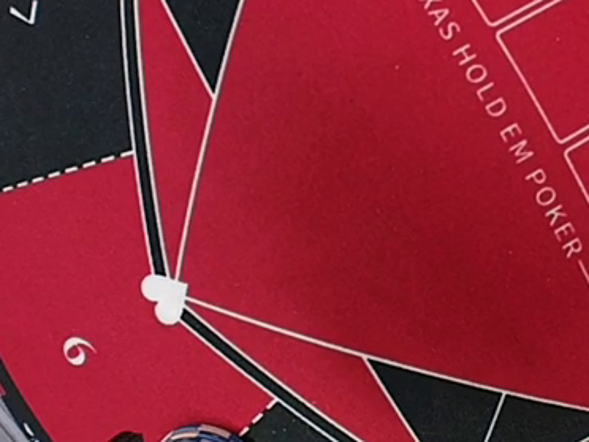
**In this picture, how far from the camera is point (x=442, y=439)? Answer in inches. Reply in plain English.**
Measured from the camera, point (x=442, y=439) is 5.9 inches away.

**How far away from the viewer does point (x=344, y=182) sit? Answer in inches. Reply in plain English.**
The camera sees point (x=344, y=182) at a depth of 5.8 inches.

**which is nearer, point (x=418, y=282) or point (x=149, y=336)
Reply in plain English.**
From the camera's viewpoint, the closer of point (x=418, y=282) and point (x=149, y=336) is point (x=418, y=282).

